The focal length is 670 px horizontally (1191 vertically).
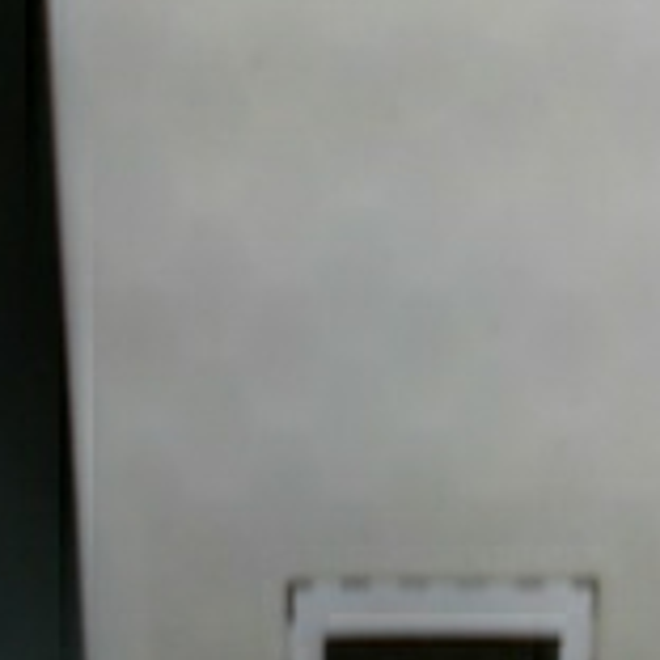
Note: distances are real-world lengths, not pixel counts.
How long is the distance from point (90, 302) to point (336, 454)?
1.8 cm

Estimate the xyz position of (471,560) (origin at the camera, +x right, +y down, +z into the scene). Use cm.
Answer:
(1.1, 1.0, 5.1)

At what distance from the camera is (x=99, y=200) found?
0.047m

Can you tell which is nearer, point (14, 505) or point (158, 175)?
point (158, 175)

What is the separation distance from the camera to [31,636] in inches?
3.44

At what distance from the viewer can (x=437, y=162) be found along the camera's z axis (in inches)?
1.86

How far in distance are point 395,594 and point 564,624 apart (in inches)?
0.54

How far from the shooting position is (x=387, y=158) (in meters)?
0.047

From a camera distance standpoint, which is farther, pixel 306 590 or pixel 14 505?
pixel 14 505

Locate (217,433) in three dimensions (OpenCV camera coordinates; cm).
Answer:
(-0.8, 0.4, 4.9)

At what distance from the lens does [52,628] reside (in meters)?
0.087

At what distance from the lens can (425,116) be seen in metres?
0.047

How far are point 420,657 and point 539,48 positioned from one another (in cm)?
2.7

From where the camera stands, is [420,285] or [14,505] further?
[14,505]

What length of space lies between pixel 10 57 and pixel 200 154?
0.042 m

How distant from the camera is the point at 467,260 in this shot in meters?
0.048

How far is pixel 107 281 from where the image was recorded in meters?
0.048

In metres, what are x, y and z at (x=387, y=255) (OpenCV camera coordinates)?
(0.004, -0.003, 0.048)

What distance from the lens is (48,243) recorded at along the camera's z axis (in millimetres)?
80

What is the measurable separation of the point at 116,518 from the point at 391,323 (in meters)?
0.022
